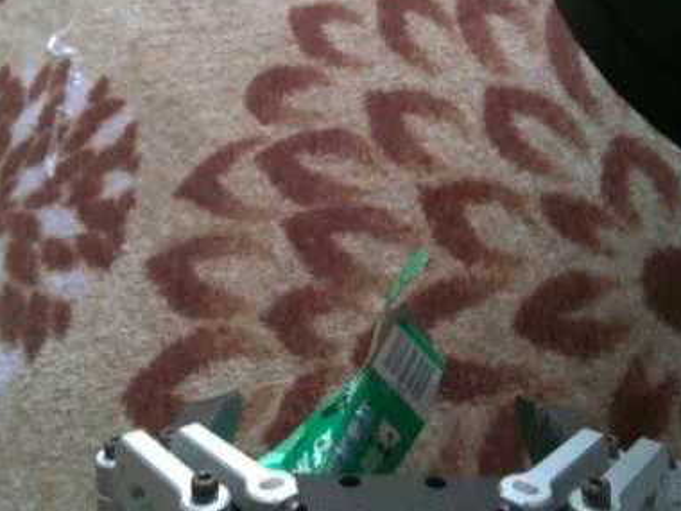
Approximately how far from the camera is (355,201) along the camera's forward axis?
344 millimetres

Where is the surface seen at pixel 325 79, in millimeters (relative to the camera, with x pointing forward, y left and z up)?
(389, 10, 89)

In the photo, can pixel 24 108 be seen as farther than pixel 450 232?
Yes

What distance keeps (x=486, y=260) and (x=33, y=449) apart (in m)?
0.247

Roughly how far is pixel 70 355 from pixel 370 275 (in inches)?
6.61

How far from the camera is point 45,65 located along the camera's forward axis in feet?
1.428

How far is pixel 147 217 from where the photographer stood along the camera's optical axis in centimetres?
35.9

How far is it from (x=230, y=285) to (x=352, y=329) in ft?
0.239

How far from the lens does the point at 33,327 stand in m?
0.336

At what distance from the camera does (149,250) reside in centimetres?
34.8

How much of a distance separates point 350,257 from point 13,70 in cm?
29.5

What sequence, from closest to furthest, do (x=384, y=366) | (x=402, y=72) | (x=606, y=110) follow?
(x=384, y=366) < (x=606, y=110) < (x=402, y=72)

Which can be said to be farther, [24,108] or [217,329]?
[24,108]

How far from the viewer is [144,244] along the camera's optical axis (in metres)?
0.350

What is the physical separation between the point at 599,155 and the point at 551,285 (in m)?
0.075

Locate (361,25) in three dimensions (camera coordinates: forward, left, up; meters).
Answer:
(0.408, -0.014, 0.122)

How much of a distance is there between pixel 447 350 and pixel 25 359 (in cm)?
23.0

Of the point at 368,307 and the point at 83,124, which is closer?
the point at 368,307

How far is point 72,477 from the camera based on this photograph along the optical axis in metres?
0.294

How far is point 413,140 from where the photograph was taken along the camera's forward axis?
35.7 centimetres

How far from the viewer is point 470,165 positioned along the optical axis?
343mm

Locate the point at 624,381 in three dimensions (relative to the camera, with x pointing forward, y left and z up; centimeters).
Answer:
(27.8, -13.5, -4.5)

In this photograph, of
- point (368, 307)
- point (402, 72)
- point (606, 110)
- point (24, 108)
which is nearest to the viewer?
point (368, 307)
